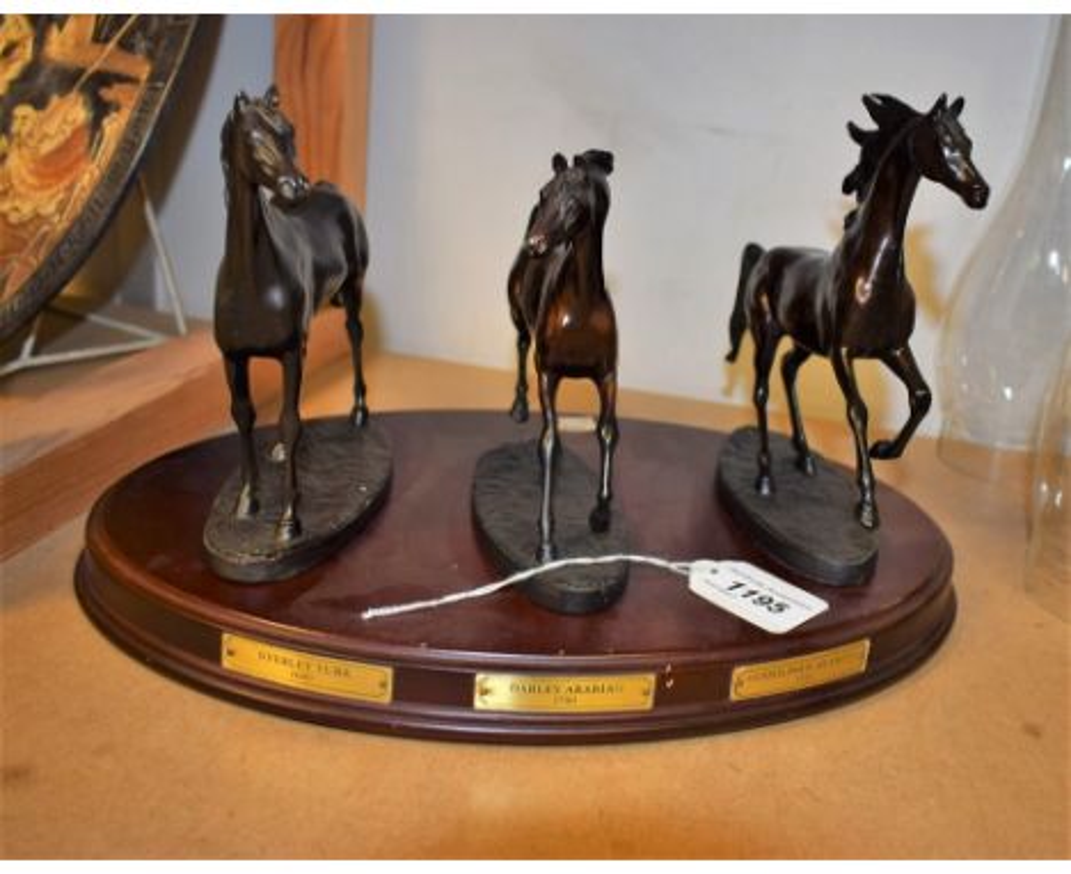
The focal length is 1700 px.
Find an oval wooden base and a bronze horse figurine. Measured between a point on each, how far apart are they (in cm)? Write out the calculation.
Oval wooden base: pixel (502, 632), depth ≈ 65.6 cm
Bronze horse figurine: pixel (280, 282), depth ≈ 67.3 cm
Gap across the image ≈ 16.2 cm
Depth gap = 67.3 - 65.6 = 1.7 cm
Straight-line distance = √(gap across the image² + depth gap²) = √(16.2² + 1.7²) = 16.3 cm
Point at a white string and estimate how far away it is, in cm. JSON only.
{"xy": [522, 577], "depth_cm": 67.6}
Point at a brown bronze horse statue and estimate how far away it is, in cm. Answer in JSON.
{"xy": [857, 282], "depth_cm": 70.4}
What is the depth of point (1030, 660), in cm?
73.4
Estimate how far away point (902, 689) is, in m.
0.701
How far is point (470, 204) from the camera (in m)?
1.016
